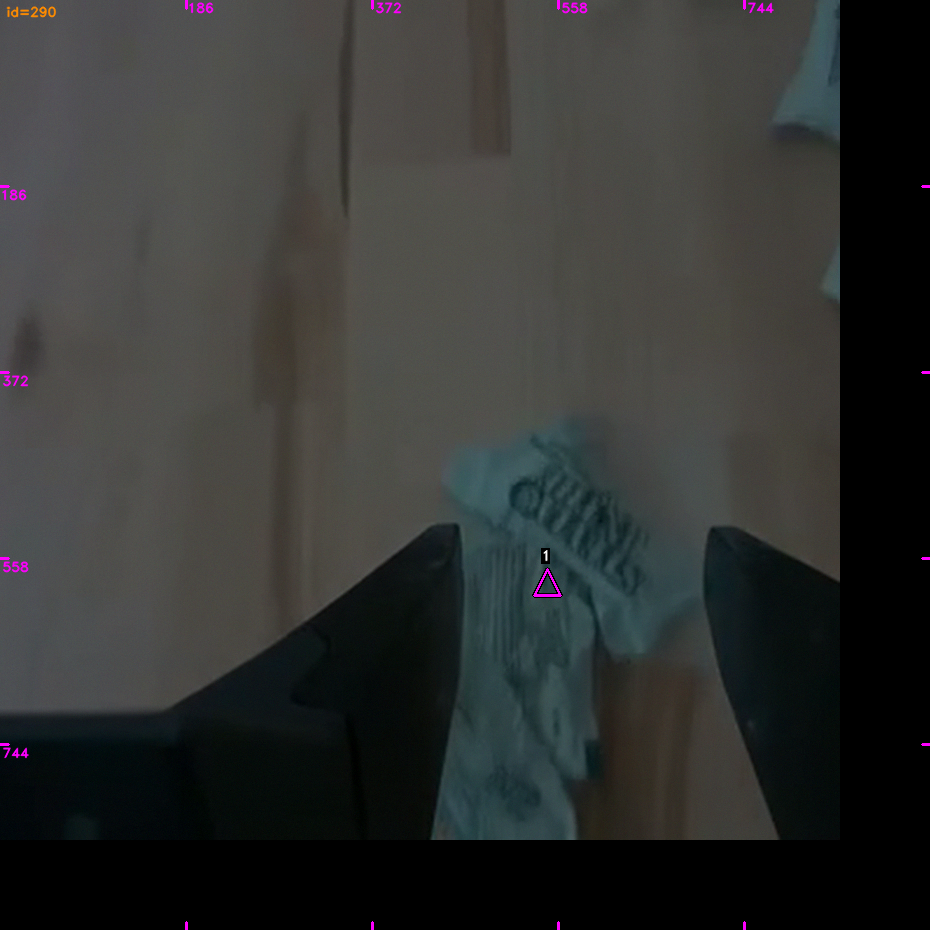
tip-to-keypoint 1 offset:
left 0 cm, then down 3 cm, then forward 4 cm
